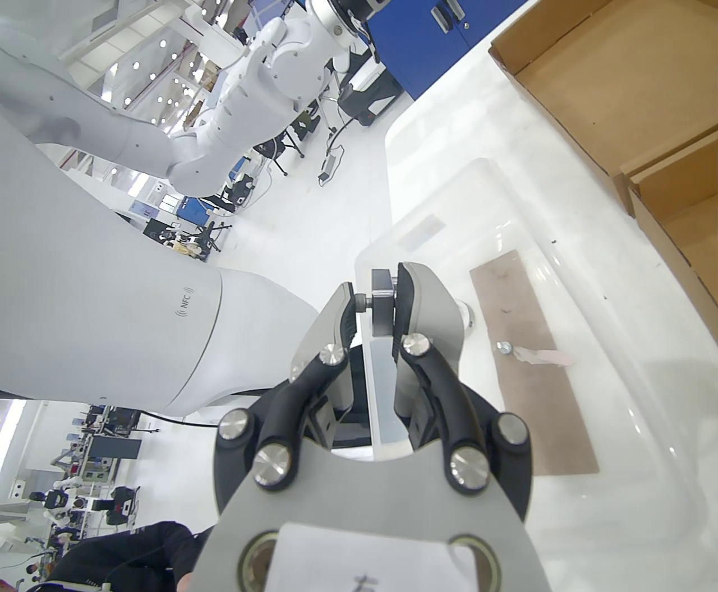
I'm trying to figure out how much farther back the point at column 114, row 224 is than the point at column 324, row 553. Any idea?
approximately 24.7 cm
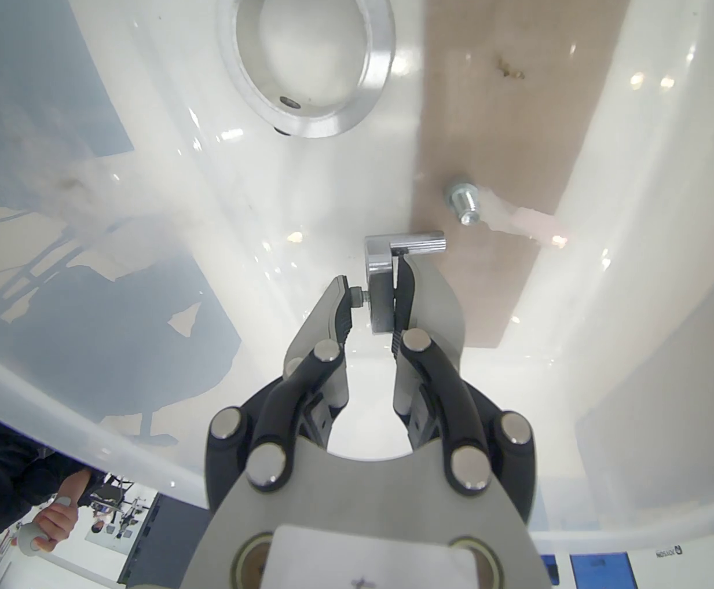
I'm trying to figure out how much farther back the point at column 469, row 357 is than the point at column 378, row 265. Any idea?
approximately 8.3 cm
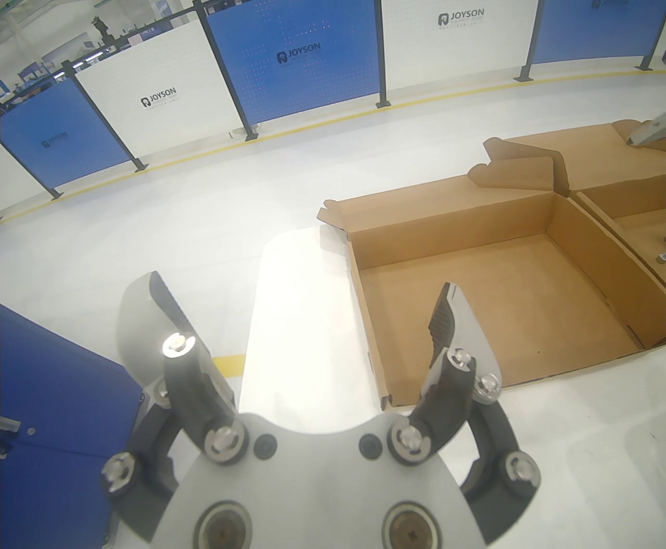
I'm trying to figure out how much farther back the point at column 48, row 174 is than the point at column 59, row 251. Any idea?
approximately 85.1 cm
